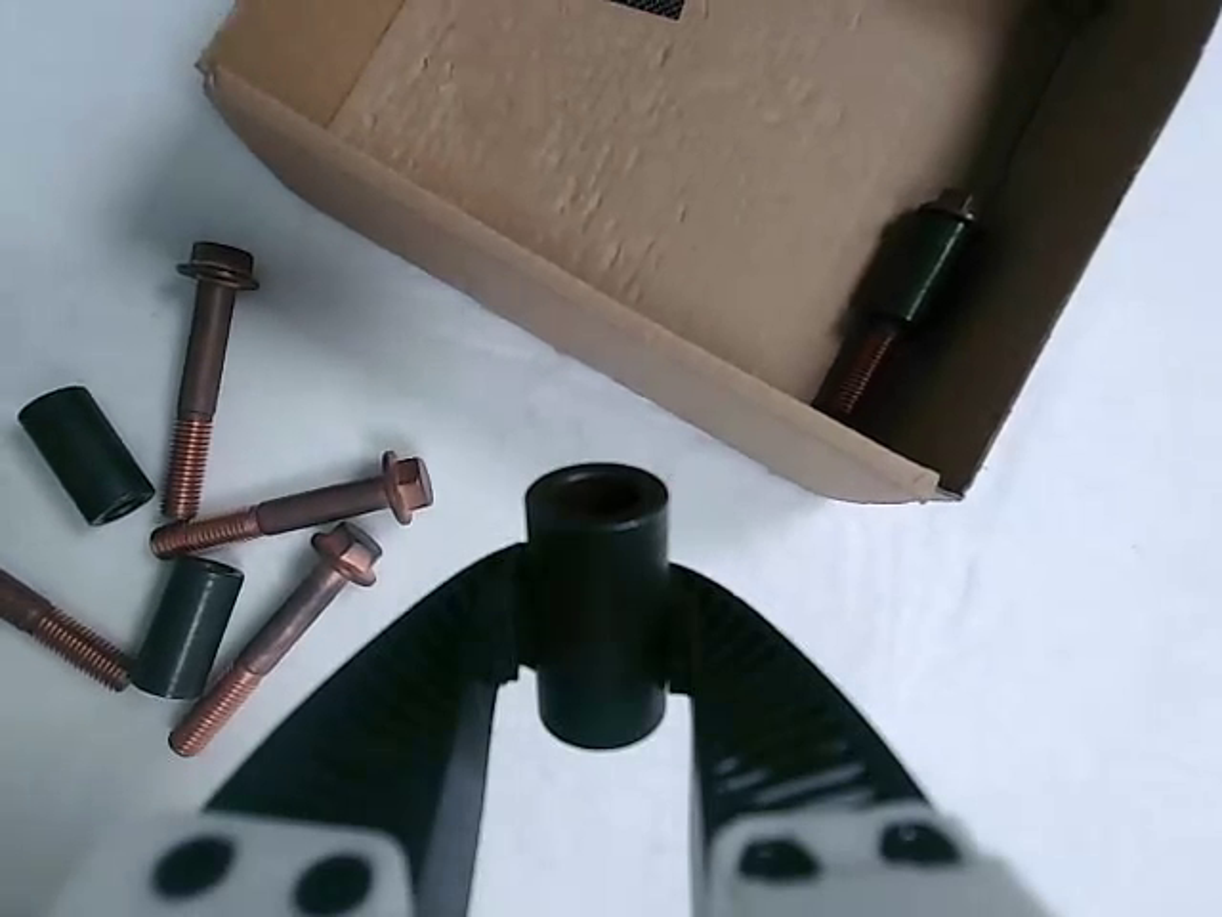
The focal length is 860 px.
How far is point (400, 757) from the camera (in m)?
0.091
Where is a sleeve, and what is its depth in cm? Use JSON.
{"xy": [598, 574], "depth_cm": 11.8}
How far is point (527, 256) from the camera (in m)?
0.193
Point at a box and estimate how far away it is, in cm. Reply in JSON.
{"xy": [573, 321], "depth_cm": 21.5}
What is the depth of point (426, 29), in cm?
25.4
